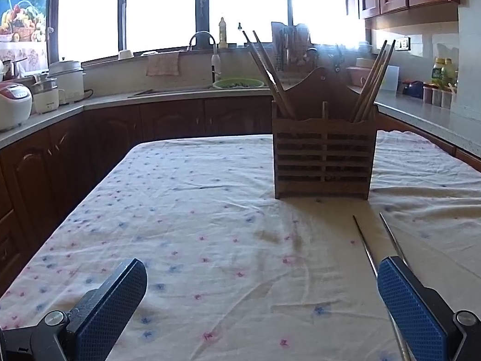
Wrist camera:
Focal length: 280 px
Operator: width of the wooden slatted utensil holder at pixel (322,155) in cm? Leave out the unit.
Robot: 14.4
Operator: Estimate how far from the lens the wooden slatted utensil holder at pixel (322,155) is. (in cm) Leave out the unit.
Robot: 38.3
